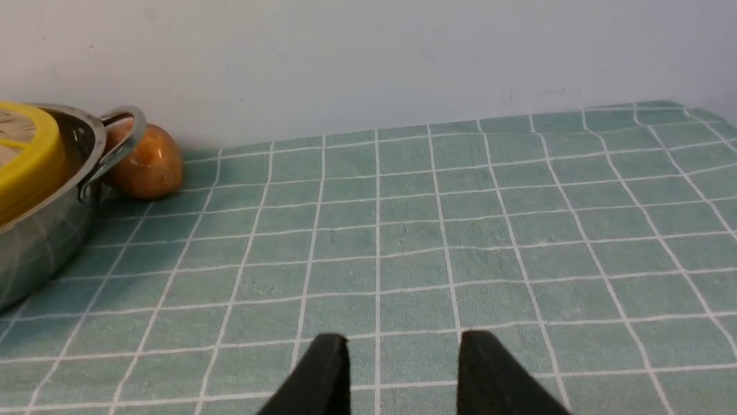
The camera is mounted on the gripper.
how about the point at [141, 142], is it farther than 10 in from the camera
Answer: yes
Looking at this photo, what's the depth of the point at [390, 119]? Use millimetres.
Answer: 571 mm or so.
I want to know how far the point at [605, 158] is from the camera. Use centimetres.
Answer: It's about 48.2 cm away.
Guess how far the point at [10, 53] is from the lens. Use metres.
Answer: About 0.552 m.
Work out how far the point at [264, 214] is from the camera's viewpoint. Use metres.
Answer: It's 0.492 m away.
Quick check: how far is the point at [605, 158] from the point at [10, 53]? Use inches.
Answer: About 19.8 in, straight-line.
